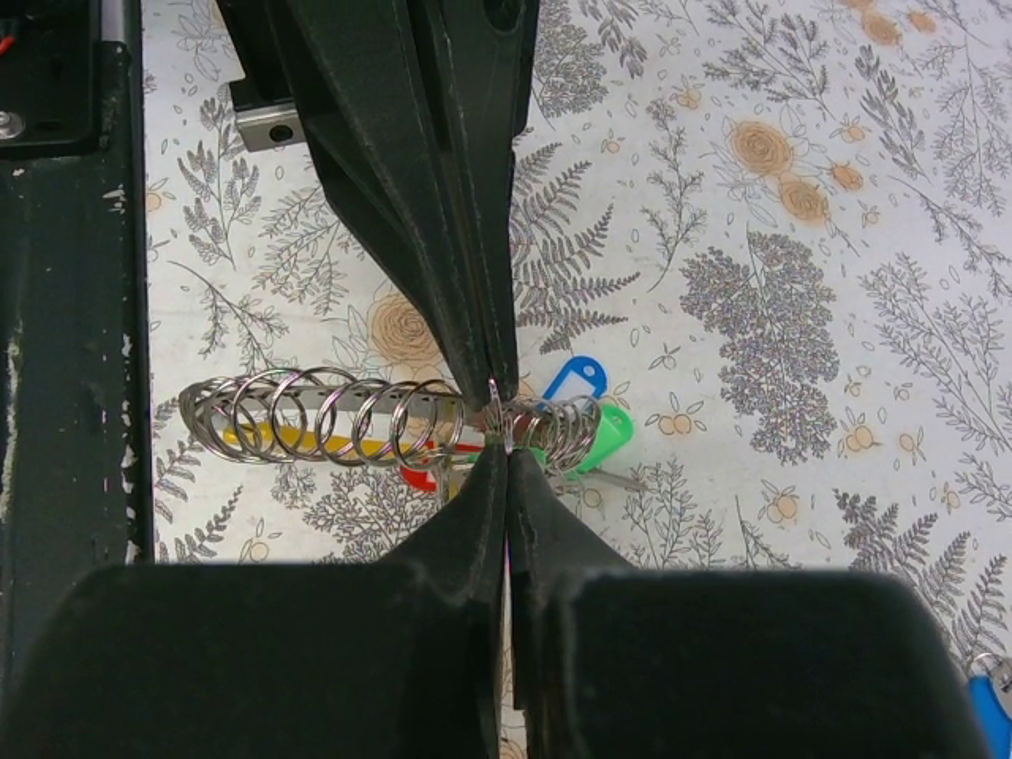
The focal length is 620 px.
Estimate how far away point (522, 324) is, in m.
0.297
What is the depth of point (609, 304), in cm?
30.9
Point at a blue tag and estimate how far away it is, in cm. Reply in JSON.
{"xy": [581, 372], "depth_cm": 29.2}
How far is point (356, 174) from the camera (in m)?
0.144
